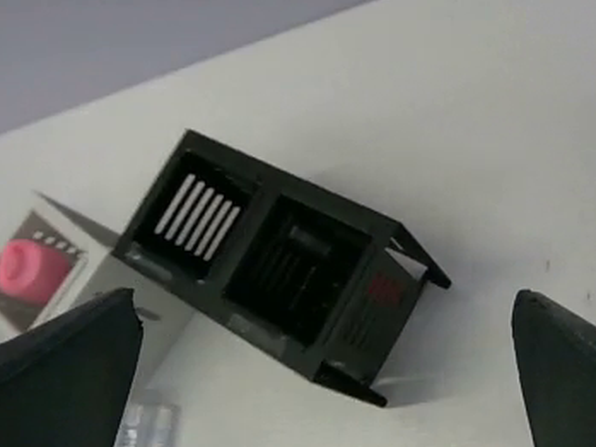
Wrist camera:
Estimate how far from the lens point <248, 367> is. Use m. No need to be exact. 0.55 m
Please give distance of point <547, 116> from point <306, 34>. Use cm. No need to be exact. 25 cm
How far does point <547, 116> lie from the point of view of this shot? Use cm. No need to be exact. 51 cm
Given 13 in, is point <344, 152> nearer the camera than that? no
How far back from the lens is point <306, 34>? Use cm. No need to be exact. 65 cm
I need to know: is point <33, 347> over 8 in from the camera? no
